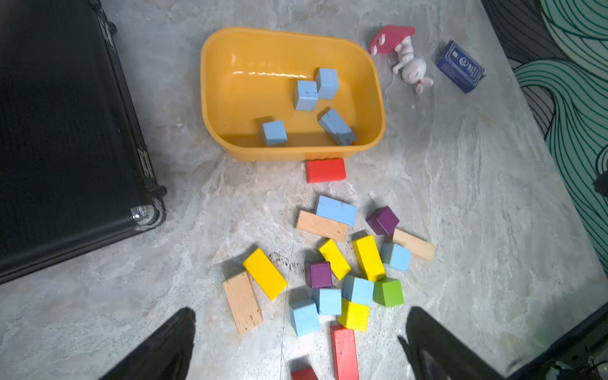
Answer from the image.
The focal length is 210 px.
<question>A hand sweeping in sideways from the right side of the frame would come level with which one first, the purple cube @ <383, 220> or the wooden block @ <237, 285>?</question>
<answer>The purple cube.</answer>
<question>One person says the blue brick @ <334, 210> is left of the wooden block @ <237, 285> in the camera view; another says right. Which word did the mistaken person use: left or right?</question>
<answer>Left.</answer>
